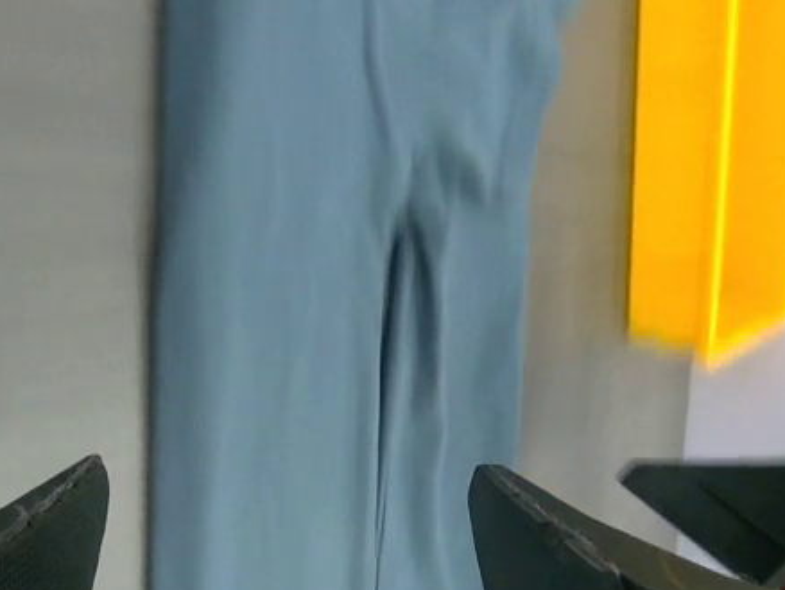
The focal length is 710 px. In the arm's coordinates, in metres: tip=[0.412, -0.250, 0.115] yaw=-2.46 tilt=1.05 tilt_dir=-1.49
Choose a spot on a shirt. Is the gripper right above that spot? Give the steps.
Shirt: pixel (327, 406)
Going straight down, the gripper lands at: (73, 430)
Error right in the picture ≈ 0.114 m
Error up in the picture ≈ 0.000 m
Picture right, in the arm's axes = (cos(yaw), sin(yaw)) = (cos(-2.46), sin(-2.46)) = (-0.777, -0.630)
Picture up, in the arm's axes = (-sin(yaw), cos(yaw)) = (0.630, -0.777)
Move = error right × picture right + error up × picture up = 0.114 × (-0.777, -0.630) + 0.000 × (0.630, -0.777) = (-0.089, -0.072) m
Goal = tip + move = (0.412, -0.250) + (-0.089, -0.072) = (0.323, -0.322) m
Length of the move = √((-0.089)² + (-0.072)²) = 0.114 m
Lined up (within 0.02 m)? 0.114 ≥ 0.02, so no
